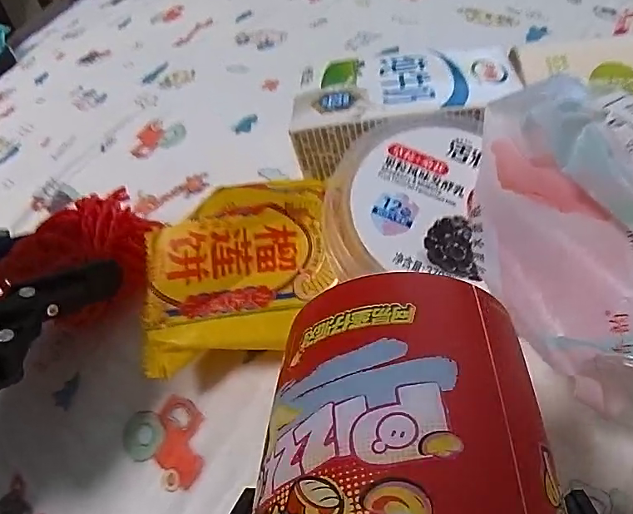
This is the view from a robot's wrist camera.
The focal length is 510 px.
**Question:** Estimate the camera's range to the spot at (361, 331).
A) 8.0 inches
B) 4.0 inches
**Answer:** B)

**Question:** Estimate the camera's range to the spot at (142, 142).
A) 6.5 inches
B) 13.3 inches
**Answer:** B)

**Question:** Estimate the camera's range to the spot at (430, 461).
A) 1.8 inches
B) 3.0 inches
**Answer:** B)

